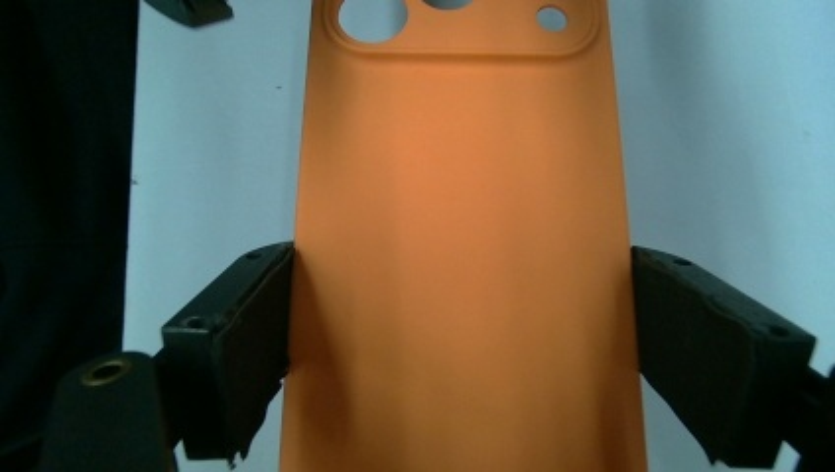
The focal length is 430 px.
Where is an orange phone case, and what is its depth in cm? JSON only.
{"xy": [465, 354], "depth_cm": 7.7}
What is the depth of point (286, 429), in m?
0.075
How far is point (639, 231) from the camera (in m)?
0.155
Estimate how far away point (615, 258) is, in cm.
8.1
